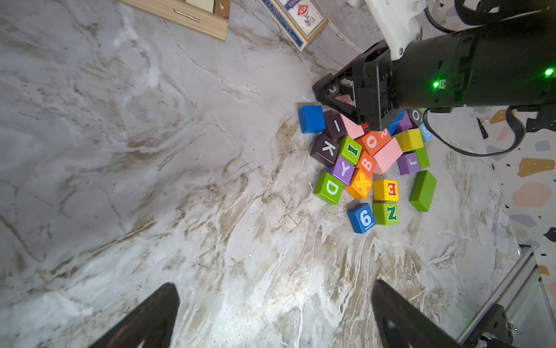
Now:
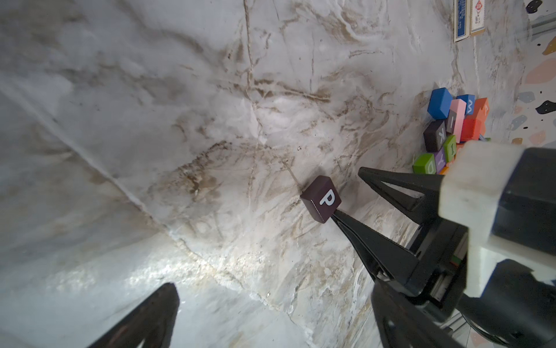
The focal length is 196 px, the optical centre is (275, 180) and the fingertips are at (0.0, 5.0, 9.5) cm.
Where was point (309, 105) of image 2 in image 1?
[131, 244]
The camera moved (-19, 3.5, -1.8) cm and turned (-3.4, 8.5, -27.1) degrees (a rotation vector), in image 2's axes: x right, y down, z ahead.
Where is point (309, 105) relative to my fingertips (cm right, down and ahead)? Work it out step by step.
In image 1: (131, 244)
Lens distortion: small
Without the rotation = (131, 244) rotated by (3.4, -8.5, 27.1) degrees = (69, 151)
Shift in x = 69 − 309 = -240 px
Pixels from centre = 69 − 275 = -206 px
Depth = (focal length × move right − pixels from centre × move ahead) ÷ shift = (196 × (-19) − (-206) × (-1.8)) ÷ (-240) = (-3724 − 370.8) ÷ (-240) = -4094.8 ÷ (-240) = 17.1 cm
Right of the camera ≈ 3.0 cm
Down from the camera ≈ -6.1 cm
From the fingertips = (right, down, depth) − fingertips = (3.0, -6.1, 17.1) − (0.0, 5.0, 9.5) = (3.0, -11.1, 7.6) cm
Is that point where the fingertips would close? no
